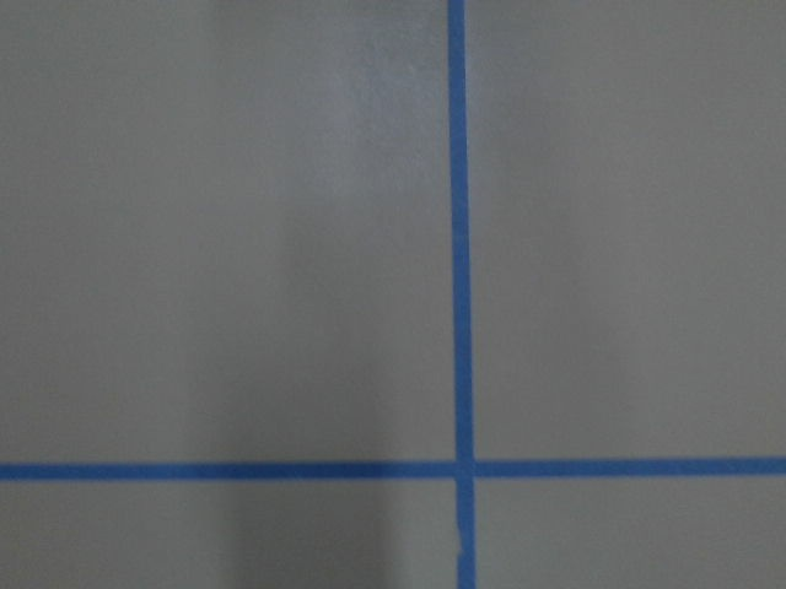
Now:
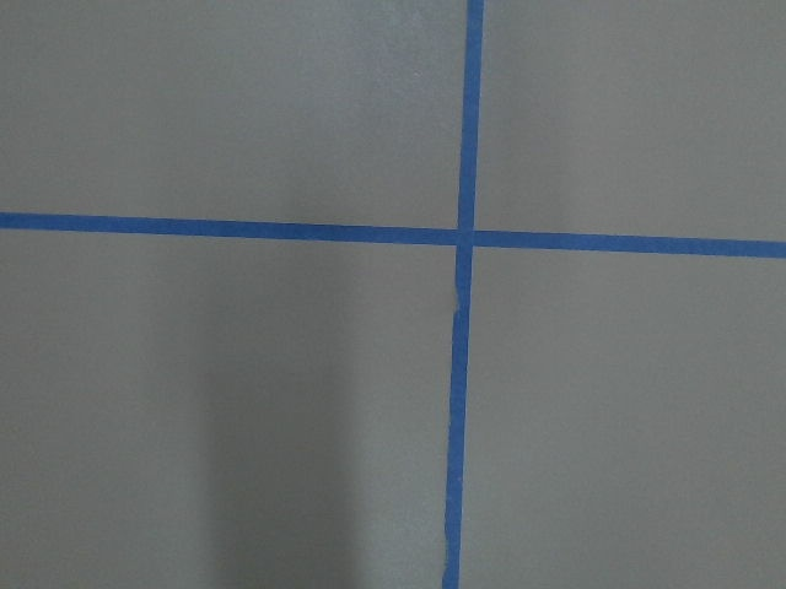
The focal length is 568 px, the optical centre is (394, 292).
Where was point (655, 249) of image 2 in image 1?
[677, 471]
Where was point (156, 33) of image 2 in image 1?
[126, 264]
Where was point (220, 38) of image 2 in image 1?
[192, 266]
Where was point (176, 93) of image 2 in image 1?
[147, 327]
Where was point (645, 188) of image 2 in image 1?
[659, 402]
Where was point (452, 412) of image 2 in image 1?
out of view
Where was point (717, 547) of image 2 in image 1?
out of view
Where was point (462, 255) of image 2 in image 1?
[462, 490]
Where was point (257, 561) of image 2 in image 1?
out of view
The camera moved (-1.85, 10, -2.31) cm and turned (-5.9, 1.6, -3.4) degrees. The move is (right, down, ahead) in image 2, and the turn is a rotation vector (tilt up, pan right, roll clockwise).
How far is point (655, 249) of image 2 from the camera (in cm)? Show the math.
Same point in image 1: (677, 471)
Lens distortion: small
Corrected for the turn = (677, 471) rotated by (5.9, -1.6, 3.4) degrees = (641, 422)
Parallax in y = 422 - 249 = 173 px
Pixels from centre = 422 - 292 = 130 px
Depth = (focal length * move down - pixels from centre * move ahead) / parallax = (568 * 10 - 130 * (-2.31)) / 173 = (5680 - (-300.3)) / 173 = 5980.3 / 173 = 34.6 cm
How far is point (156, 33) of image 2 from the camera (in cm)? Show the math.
Same point in image 1: (126, 264)
Lens distortion: small
Corrected for the turn = (126, 264) rotated by (5.9, -1.6, 3.4) degrees = (107, 187)
Parallax in y = 187 - 33 = 154 px
Pixels from centre = 187 - 292 = -105 px
Depth = (focal length * move down - pixels from centre * move ahead) / parallax = (568 * 10 - (-105) * (-2.31)) / 154 = (5680 - 242.55) / 154 = 5437.45 / 154 = 35.3 cm
